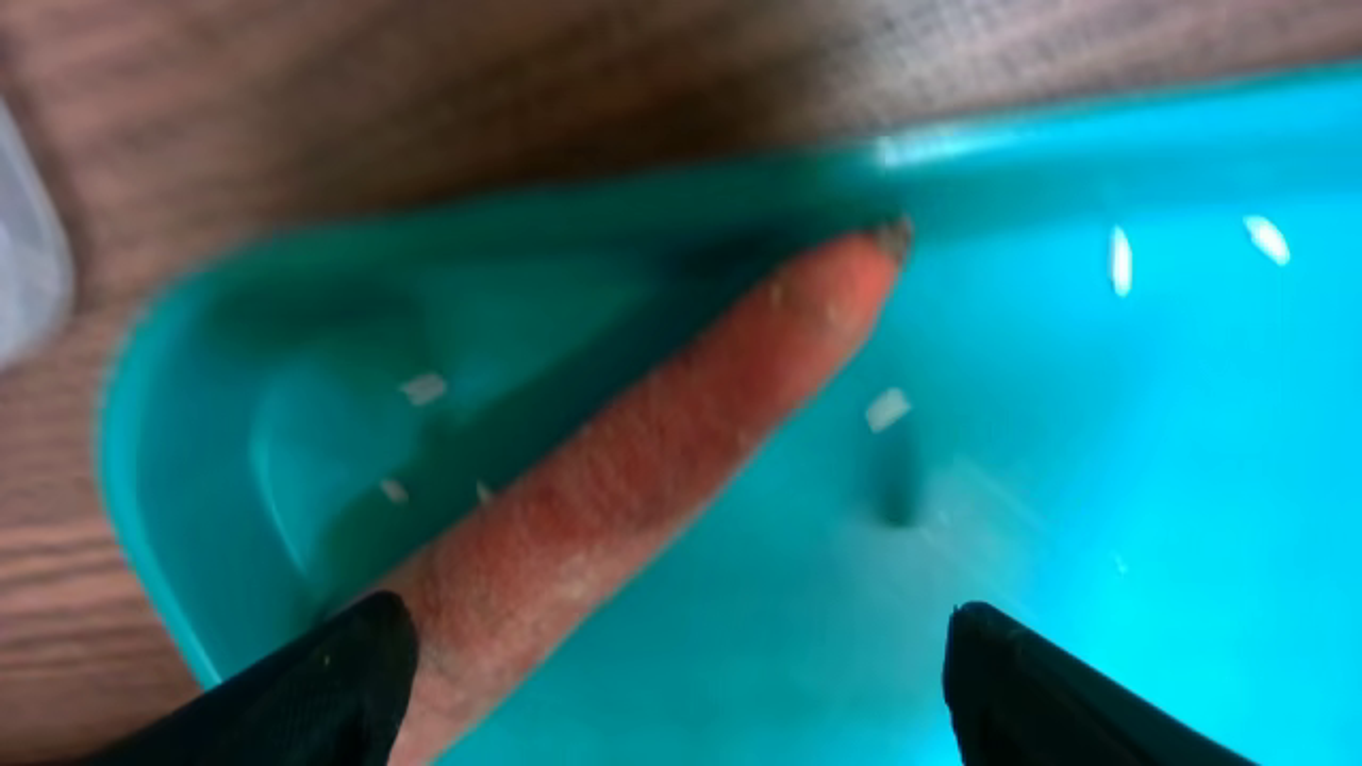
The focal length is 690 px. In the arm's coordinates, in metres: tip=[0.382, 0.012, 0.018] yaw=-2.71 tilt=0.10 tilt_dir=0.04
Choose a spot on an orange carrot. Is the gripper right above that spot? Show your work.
Orange carrot: at (507, 581)
Spot straight below the gripper: (688, 536)
Gap right in the picture ≈ -0.023 m
Gap up in the picture ≈ 0.007 m, after correcting for the viewing angle (in raw pixels, the point is below the landing spot)
Picture right, in the arm's axes = (cos(yaw), sin(yaw)) = (cos(-2.71), sin(-2.71)) = (-0.908, -0.418)
Picture up, in the arm's axes = (-sin(yaw), cos(yaw)) = (0.418, -0.908)
Move = gap right × picture right + gap up × picture up = -0.023 × (-0.908, -0.418) + 0.007 × (0.418, -0.908) = (0.024, 0.003) m
Goal = tip + move = (0.382, 0.012) + (0.024, 0.003) = (0.406, 0.015) m
Distance to move = √(0.024² + 0.003²) = 0.024 m
Lined up (within 0.02 m)? 0.024 ≥ 0.02, so no
